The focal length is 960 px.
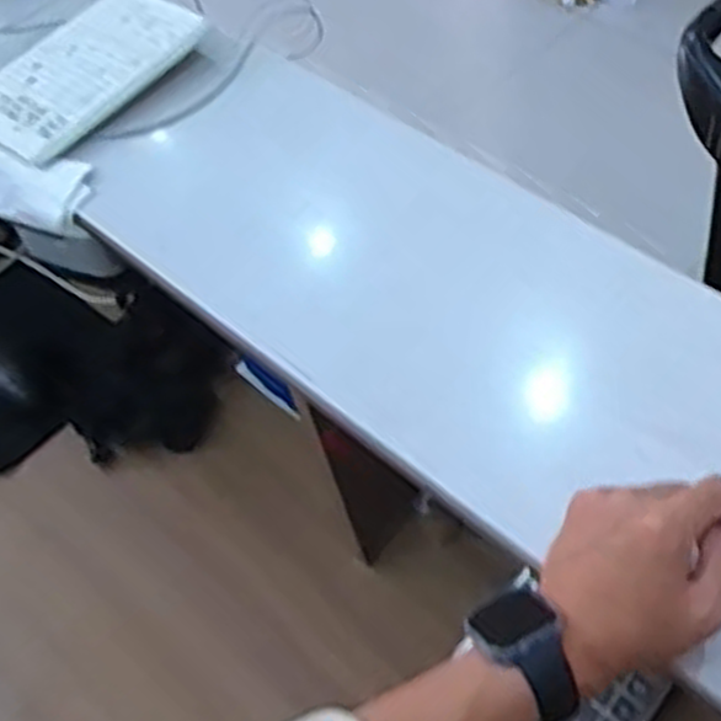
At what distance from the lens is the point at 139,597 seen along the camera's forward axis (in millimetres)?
993

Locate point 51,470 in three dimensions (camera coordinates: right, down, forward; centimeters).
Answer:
(-28.5, 9.7, 101.8)

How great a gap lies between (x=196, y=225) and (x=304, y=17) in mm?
304

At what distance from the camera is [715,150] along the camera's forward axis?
1071 mm

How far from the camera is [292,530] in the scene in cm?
99.6

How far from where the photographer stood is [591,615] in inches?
19.26

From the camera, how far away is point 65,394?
1.052 metres

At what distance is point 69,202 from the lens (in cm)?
77.4

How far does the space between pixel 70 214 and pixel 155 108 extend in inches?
4.70

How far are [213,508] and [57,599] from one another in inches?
5.96

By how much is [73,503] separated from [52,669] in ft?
0.470

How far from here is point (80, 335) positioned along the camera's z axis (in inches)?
42.62

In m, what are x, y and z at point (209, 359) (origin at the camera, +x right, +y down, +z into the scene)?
(-0.146, -0.006, 1.035)

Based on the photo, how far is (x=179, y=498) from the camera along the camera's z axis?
1.006m

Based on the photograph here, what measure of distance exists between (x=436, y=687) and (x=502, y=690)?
0.032 meters

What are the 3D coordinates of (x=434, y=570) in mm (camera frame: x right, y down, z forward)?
(76, 194, 948)

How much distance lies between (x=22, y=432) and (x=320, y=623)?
1.138ft

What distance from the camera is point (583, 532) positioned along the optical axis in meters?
0.509
